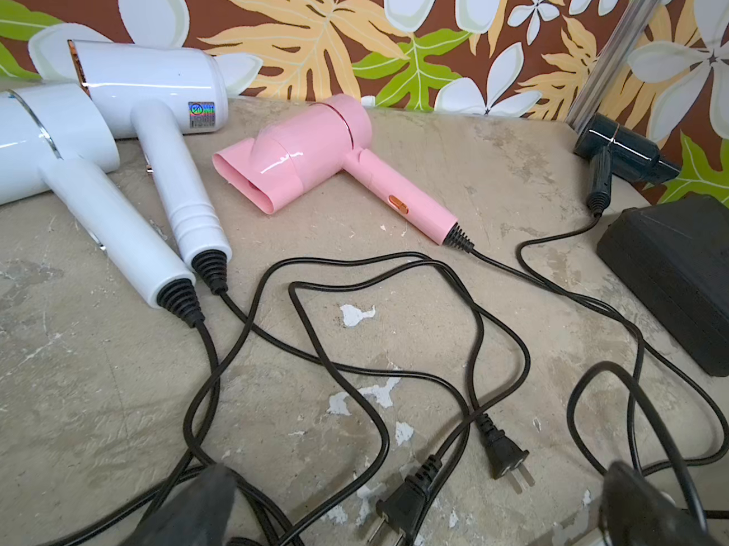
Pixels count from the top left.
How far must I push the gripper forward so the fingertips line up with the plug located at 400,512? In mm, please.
75 mm in the pointing direction.
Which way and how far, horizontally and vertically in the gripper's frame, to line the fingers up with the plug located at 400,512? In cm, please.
To line the gripper up with the plug located at 400,512 in its own frame, it should move 1.2 cm left and 12.7 cm down.
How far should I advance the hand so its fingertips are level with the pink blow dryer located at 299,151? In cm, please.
About 29.3 cm, forward only.
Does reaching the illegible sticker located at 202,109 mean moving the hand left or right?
I'm going with left.
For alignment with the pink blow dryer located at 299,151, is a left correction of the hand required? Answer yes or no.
yes
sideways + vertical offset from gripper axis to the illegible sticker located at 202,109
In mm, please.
Move the gripper 212 mm left and 57 mm up.
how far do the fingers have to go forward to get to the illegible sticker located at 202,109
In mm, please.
It's 333 mm.
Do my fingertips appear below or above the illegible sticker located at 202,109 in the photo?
The fingertips appear below the illegible sticker located at 202,109 in the photo.
